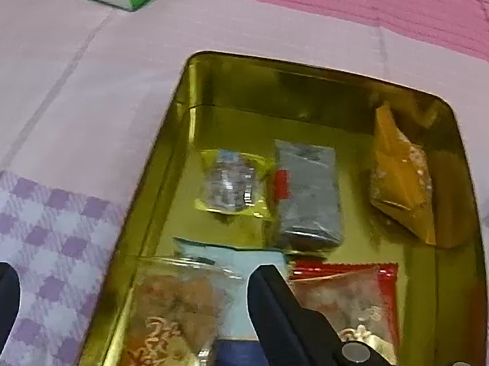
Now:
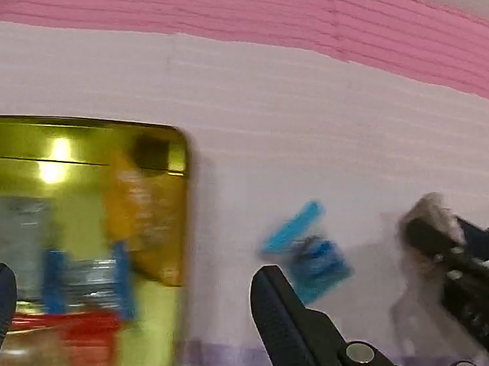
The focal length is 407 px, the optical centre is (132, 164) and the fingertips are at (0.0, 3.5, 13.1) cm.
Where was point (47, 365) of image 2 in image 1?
[366, 308]
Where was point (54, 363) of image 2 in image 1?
[373, 306]
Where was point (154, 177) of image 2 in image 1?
[417, 141]
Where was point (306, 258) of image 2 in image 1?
out of view
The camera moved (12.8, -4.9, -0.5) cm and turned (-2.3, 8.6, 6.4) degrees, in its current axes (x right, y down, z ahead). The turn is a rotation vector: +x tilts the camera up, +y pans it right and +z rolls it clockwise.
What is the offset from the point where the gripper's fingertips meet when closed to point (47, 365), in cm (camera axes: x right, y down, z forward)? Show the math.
In image 1: (366, 308)
Lens distortion: too large to triangulate
Depth ≈ 17.5 cm
Right of the camera ≈ -4.1 cm
Down from the camera ≈ 9.7 cm
From the fingertips = (right, down, depth) − fingertips = (-4.1, 9.7, 17.5) − (0.0, 3.5, 13.1) = (-4.1, 6.2, 4.4) cm
Is that point where the fingertips would close? no
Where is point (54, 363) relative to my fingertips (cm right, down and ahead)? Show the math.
In image 1: (373, 306)
Lens distortion: too large to triangulate
Depth ≈ 17.5 cm
Right of the camera ≈ -3.7 cm
Down from the camera ≈ 9.5 cm
From the fingertips = (right, down, depth) − fingertips = (-3.7, 9.5, 17.5) − (0.0, 3.5, 13.1) = (-3.7, 6.0, 4.4) cm
Is that point where the fingertips would close? no
